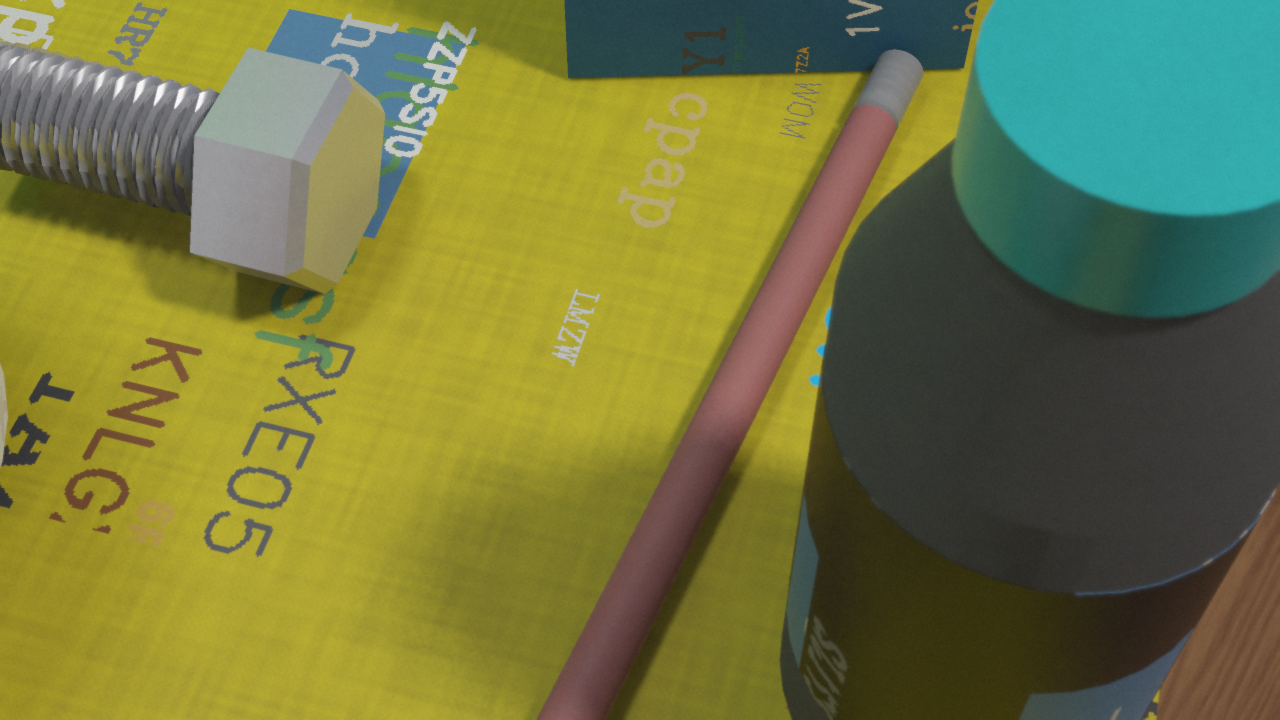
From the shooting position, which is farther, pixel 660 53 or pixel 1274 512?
pixel 1274 512

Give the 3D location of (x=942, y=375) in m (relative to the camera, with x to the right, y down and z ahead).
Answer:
(0.027, 0.001, 0.154)

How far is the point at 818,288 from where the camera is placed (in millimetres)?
263

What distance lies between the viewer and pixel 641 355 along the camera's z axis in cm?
26.1

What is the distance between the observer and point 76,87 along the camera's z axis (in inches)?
10.24

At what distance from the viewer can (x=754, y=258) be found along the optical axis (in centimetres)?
27.1

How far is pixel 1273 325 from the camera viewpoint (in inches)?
5.90

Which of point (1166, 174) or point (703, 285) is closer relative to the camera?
point (1166, 174)

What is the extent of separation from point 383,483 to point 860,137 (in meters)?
0.093

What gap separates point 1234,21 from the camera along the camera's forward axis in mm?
143

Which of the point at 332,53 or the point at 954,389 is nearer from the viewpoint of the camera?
the point at 954,389

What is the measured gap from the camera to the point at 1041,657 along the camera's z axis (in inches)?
6.90

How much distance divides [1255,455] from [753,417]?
102mm

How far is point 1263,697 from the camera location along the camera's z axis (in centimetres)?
90.1

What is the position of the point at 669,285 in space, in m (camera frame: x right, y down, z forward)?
(0.005, -0.012, 0.268)

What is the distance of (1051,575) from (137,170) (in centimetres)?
15.5

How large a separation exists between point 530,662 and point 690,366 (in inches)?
2.08

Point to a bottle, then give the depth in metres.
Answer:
[1050,377], 0.148 metres
